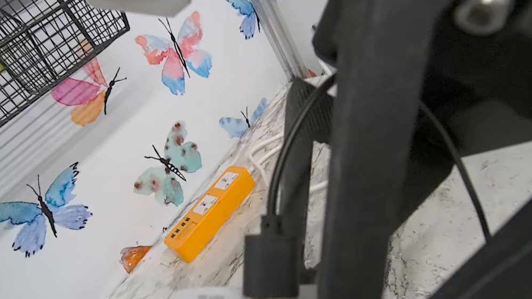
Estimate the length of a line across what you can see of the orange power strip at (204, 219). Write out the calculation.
Actual size ≈ 15.8 cm
Endpoints: (175, 252), (248, 172)
Apparent size = √((248 - 175)² + (252 - 172)²) = 108 px
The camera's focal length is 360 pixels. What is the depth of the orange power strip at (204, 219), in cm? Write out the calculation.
Depth = focal length · actual size / apparent size = 360 · 15.8 / 108 = 52.7 cm
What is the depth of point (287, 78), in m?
0.851
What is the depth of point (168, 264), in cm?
52.8
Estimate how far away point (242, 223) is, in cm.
50.9
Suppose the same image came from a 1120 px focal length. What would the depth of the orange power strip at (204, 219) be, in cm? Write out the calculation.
Depth = focal length · actual size / apparent size = 1120 · 15.8 / 108 = 163.9 cm
